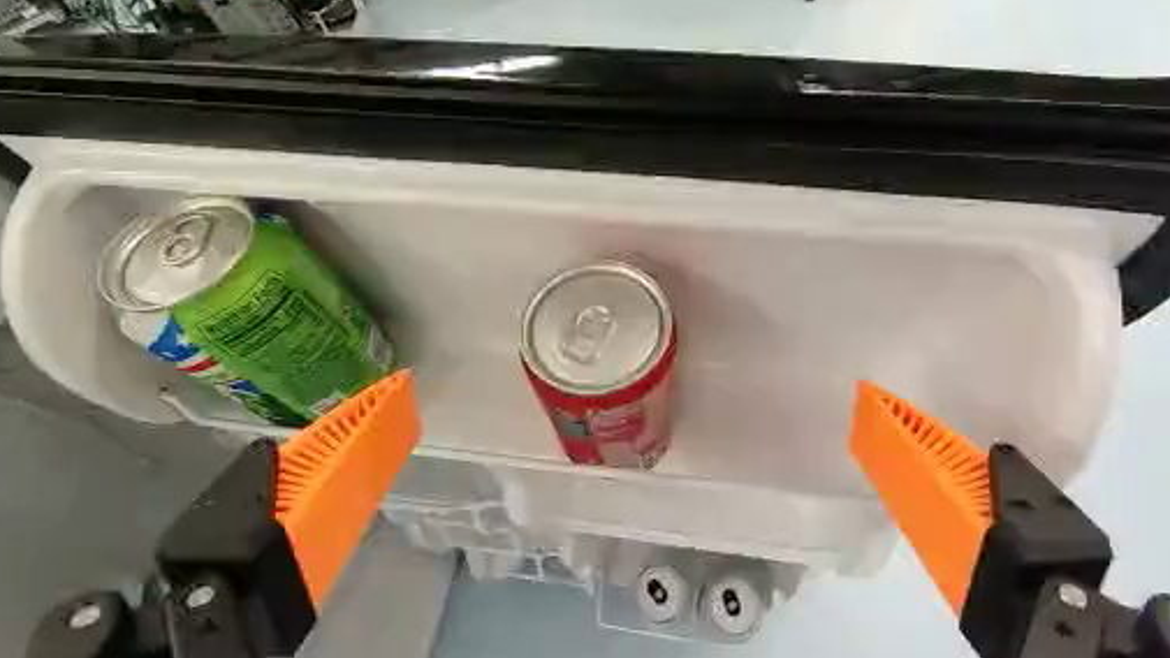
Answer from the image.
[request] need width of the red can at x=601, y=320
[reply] about 5.5 cm
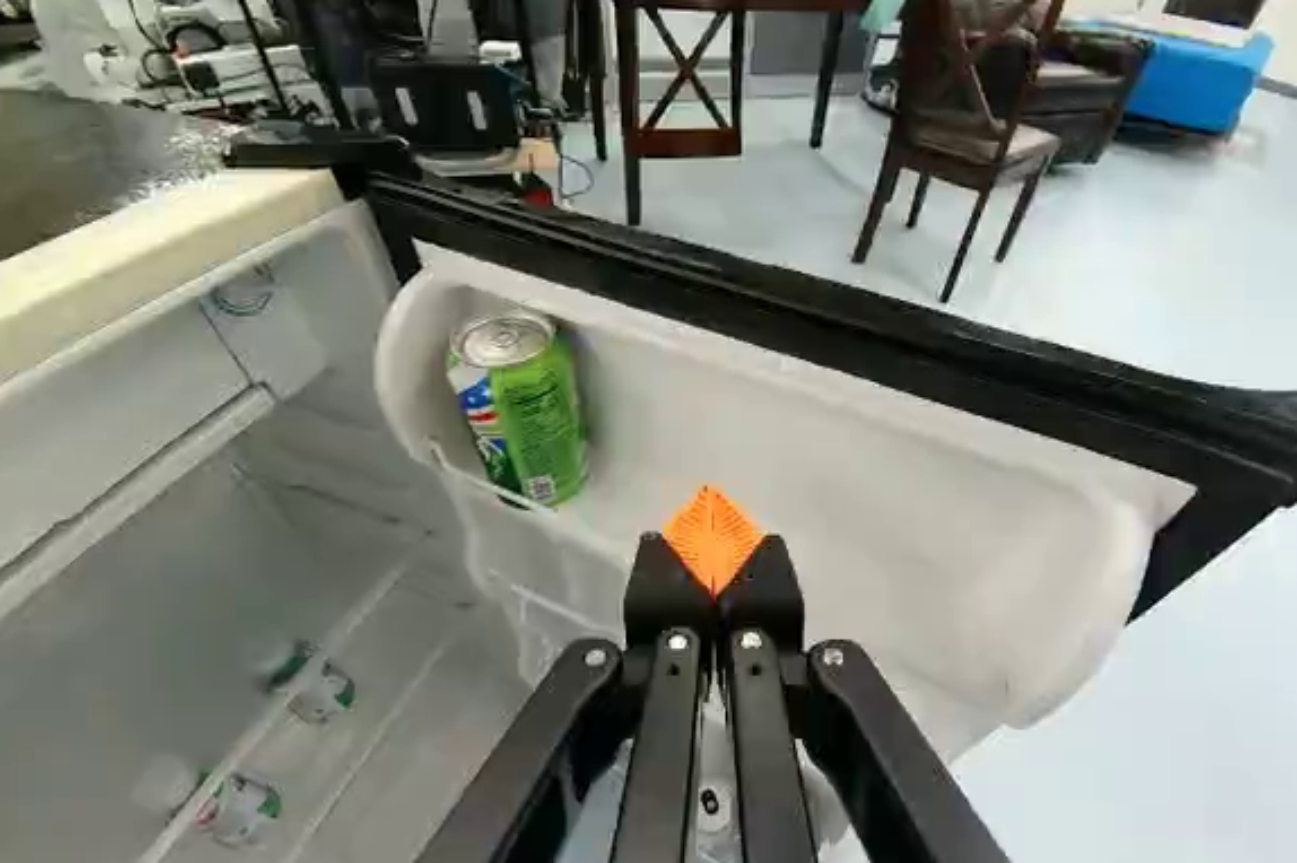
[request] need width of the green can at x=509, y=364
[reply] about 5.9 cm
